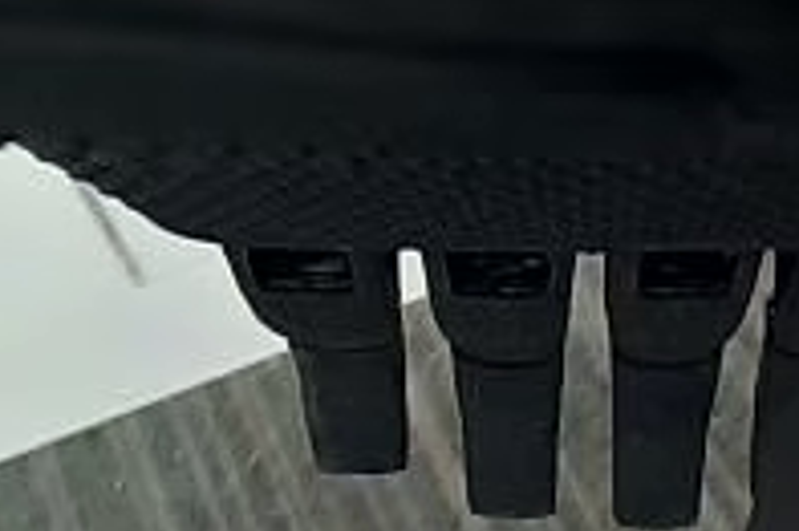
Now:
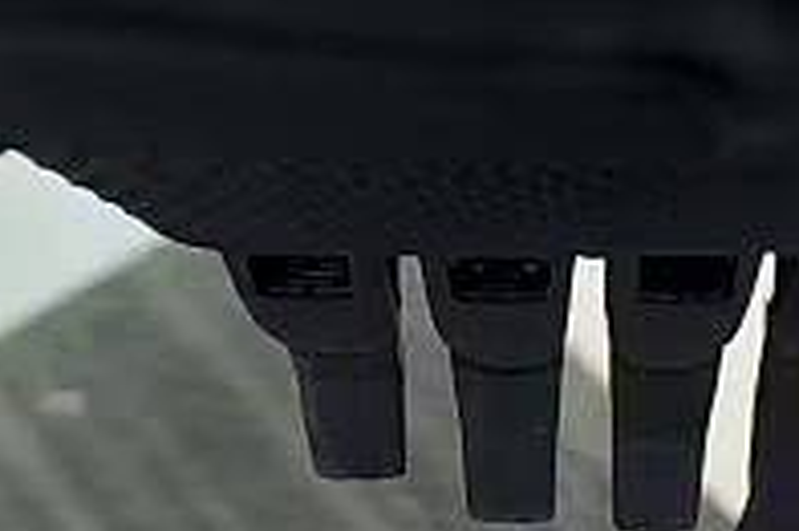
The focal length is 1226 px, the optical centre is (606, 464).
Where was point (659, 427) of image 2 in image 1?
on the gripper
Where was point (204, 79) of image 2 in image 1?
on the gripper
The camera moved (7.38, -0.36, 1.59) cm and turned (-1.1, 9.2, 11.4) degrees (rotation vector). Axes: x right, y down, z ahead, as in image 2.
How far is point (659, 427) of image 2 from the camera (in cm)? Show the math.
Same point in image 1: it moves with the camera, so can't triangulate
Depth by eye ≈ 14.2 cm
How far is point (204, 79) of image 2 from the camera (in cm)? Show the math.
Same point in image 1: it moves with the camera, so can't triangulate
Depth by eye ≈ 6.1 cm
